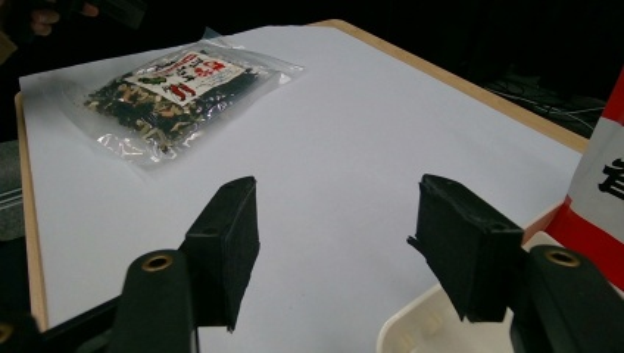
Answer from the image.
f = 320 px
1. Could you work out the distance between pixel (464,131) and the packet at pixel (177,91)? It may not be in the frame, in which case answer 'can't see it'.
roughly 348 mm
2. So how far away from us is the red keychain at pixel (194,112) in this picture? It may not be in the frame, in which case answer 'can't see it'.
can't see it
